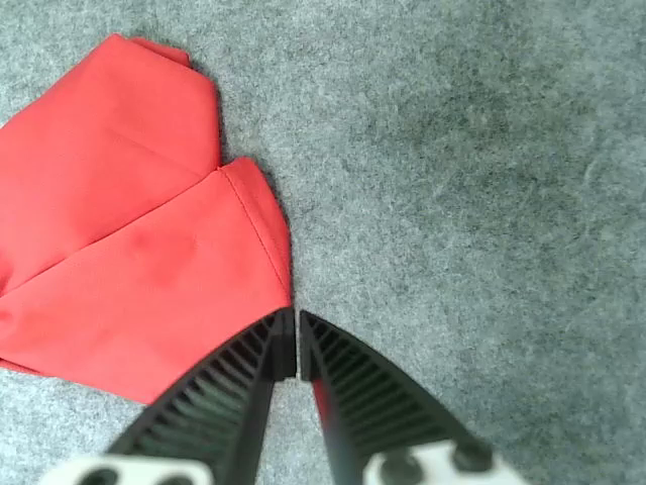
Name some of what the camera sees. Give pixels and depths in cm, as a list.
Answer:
- folded red shirt (132, 263): 22.5 cm

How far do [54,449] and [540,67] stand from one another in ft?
1.11

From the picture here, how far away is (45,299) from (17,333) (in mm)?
24

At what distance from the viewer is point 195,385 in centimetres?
9.9

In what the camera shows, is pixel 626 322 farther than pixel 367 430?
Yes

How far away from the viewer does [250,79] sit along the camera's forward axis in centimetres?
23.7

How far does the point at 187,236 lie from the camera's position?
0.23 metres

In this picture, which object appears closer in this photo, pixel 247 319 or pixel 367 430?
pixel 367 430

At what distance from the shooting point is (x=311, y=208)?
24.1 centimetres

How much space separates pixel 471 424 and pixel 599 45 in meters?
0.20

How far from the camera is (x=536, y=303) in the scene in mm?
233

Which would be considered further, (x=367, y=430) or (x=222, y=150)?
(x=222, y=150)

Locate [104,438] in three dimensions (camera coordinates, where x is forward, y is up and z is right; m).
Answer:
(0.267, -0.114, -0.126)

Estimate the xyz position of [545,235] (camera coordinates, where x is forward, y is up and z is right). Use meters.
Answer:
(0.230, 0.004, 0.113)

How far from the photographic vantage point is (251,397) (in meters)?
0.10

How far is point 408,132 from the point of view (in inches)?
9.12

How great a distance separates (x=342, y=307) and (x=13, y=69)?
223mm

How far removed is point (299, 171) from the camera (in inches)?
9.42
